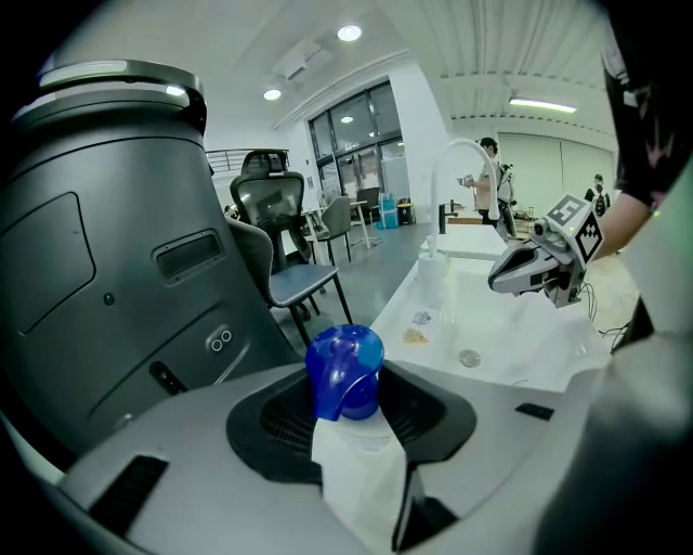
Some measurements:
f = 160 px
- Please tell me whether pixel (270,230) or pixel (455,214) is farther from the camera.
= pixel (270,230)
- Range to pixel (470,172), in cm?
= 275.4
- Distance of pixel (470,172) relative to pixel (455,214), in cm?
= 350.5
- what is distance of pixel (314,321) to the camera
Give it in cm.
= 116.4
